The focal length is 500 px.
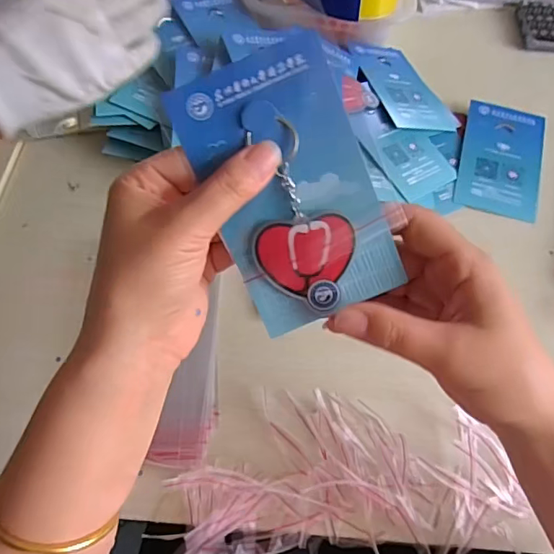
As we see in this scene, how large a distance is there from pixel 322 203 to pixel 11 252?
32.0cm

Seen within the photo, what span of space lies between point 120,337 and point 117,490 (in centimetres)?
8.7

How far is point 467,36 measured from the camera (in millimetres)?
623

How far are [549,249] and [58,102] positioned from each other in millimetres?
423

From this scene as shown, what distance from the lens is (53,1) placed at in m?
0.311

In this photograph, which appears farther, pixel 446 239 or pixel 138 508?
pixel 138 508

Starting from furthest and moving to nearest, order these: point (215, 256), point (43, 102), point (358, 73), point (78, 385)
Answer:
1. point (358, 73)
2. point (43, 102)
3. point (215, 256)
4. point (78, 385)

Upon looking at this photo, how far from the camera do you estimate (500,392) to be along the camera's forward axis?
0.231 meters

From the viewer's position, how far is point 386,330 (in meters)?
0.241

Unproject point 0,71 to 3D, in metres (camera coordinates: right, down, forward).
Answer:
(-0.170, -0.126, 0.308)

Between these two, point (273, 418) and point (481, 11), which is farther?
point (481, 11)

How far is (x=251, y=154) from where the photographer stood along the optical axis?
9.19 inches

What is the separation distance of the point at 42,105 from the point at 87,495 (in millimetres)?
243

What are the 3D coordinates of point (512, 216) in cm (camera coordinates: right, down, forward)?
(22.3, -5.8, 47.4)

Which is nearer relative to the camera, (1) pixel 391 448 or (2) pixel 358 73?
(1) pixel 391 448

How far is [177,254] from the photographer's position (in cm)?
22.4

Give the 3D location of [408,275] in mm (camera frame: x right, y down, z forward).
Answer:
(71, -1, 271)

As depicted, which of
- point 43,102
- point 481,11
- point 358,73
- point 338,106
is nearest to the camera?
point 338,106

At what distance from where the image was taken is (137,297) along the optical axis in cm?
21.8

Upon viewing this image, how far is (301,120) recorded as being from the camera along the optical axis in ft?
0.799

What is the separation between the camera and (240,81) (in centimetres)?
23.7

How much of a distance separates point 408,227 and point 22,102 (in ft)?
0.834

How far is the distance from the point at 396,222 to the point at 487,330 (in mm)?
69
